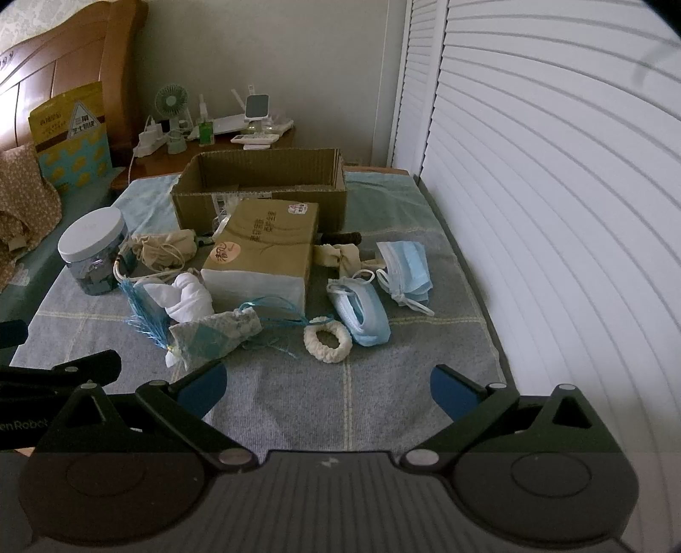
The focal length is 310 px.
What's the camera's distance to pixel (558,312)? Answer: Its depth is about 0.213 metres.
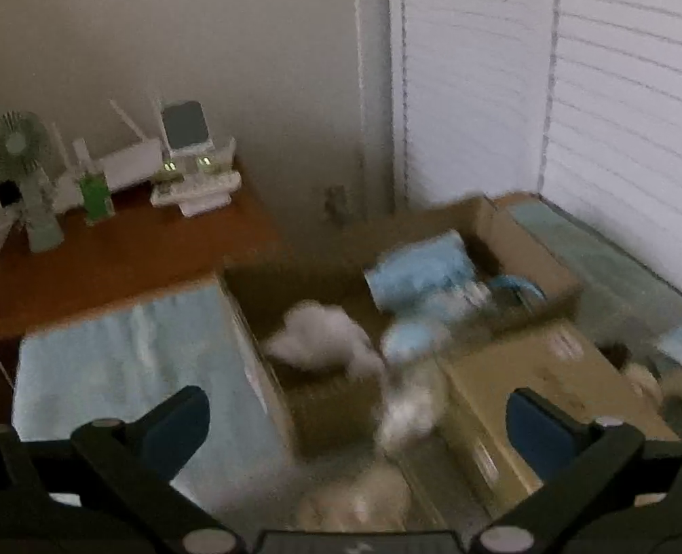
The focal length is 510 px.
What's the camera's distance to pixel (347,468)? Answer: Its depth is about 0.292 metres.
